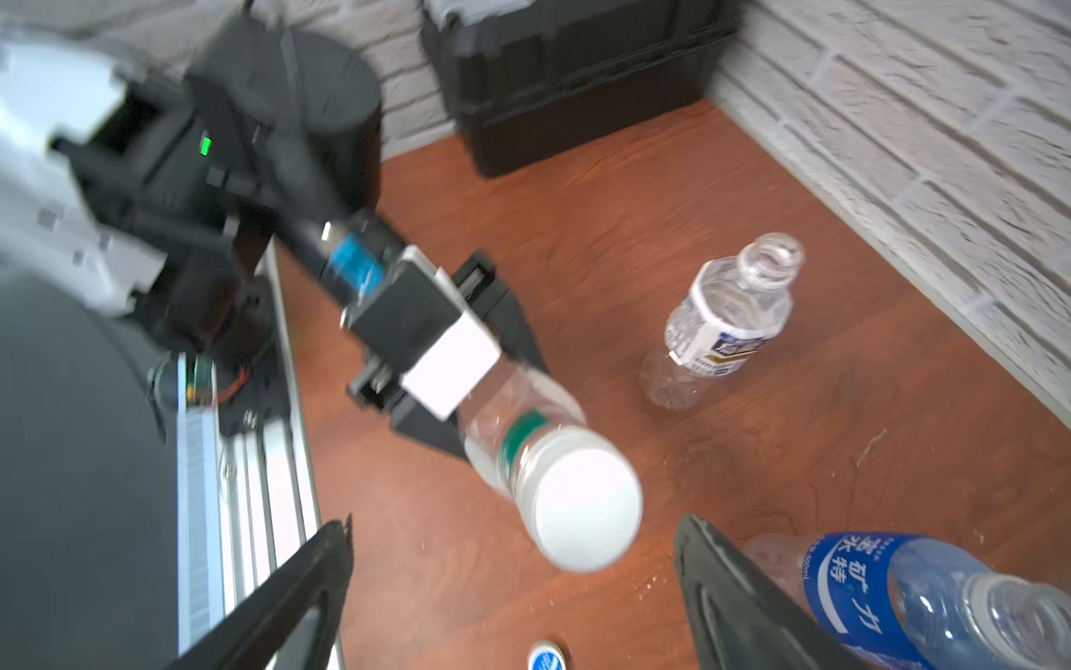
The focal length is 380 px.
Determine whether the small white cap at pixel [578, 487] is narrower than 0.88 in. no
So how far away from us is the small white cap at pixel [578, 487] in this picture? about 11.4 cm
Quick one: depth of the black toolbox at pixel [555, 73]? about 45.9 cm
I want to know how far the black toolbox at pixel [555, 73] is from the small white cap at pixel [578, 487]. about 48.3 cm
